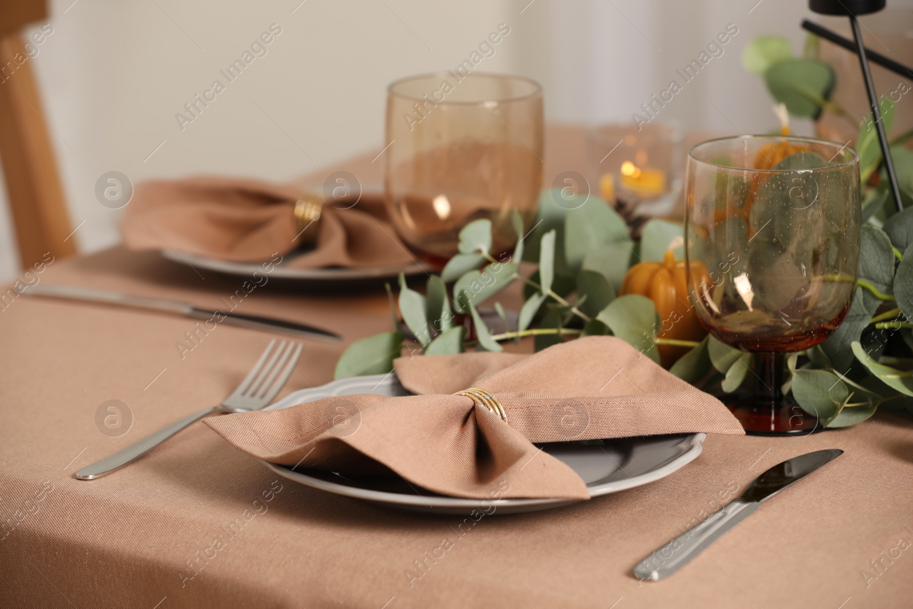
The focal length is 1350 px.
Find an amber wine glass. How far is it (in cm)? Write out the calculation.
Location: (772, 258)
Edge pixels: (770, 434), (772, 138)
Apparent span = sqrt((772 - 770)**2 + (434 - 138)**2) = 296 px
True span ~ 13.8 cm
Distance from the camera = focal length * true span / apparent span = 1350 * 13.8 / 296 = 62.9 cm
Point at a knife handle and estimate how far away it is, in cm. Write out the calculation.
Location: (109, 298)
Edge pixels: (29, 287), (192, 310)
Apparent span = sqrt((192 - 29)**2 + (310 - 287)**2) = 165 px
True span ~ 10.5 cm
Distance from the camera = focal length * true span / apparent span = 1350 * 10.5 / 165 = 85.9 cm
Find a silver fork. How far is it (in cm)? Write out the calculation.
Location: (235, 403)
Edge pixels: (80, 479), (299, 353)
Apparent span = sqrt((299 - 80)**2 + (479 - 353)**2) = 253 px
True span ~ 13.4 cm
Distance from the camera = focal length * true span / apparent span = 1350 * 13.4 / 253 = 71.5 cm
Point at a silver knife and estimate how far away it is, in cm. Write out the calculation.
Location: (182, 311)
Edge pixels: (25, 289), (340, 339)
Apparent span = sqrt((340 - 25)**2 + (339 - 289)**2) = 319 px
True span ~ 19.9 cm
Distance from the camera = focal length * true span / apparent span = 1350 * 19.9 / 319 = 84.2 cm
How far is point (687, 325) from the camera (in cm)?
71.0
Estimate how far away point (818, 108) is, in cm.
97.5
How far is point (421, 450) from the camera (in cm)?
57.8
